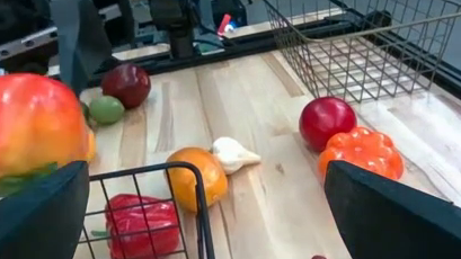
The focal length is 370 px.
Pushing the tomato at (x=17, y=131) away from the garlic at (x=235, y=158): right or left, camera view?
left

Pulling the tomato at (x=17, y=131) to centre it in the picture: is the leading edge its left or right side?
right

